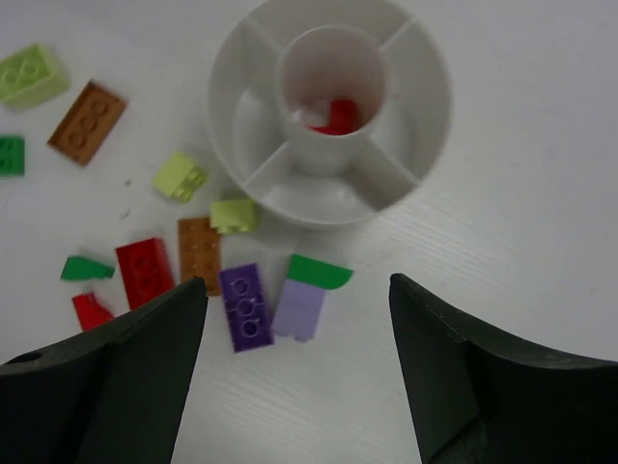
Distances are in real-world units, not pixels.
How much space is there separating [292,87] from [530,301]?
257 millimetres

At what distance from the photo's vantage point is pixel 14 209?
12.15 inches

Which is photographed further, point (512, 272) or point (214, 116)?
point (512, 272)

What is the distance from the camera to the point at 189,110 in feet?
1.044

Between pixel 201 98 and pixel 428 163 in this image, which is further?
pixel 201 98

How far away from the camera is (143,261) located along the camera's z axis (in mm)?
291

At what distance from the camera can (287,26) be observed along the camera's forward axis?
0.830 ft

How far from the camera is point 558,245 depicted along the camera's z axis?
1.051ft

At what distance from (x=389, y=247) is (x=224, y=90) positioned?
0.572 feet

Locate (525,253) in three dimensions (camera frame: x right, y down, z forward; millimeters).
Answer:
(181, 16, 319)

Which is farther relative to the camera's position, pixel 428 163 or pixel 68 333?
pixel 68 333

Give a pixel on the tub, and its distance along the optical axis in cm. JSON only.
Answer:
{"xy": [415, 116], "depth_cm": 28.7}

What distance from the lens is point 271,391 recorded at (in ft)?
1.003

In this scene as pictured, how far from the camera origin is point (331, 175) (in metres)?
0.290

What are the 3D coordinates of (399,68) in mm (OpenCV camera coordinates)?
(61, -115, 262)

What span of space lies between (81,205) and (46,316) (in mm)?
93

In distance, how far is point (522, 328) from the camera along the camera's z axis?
0.315 meters

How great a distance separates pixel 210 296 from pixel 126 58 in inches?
8.38
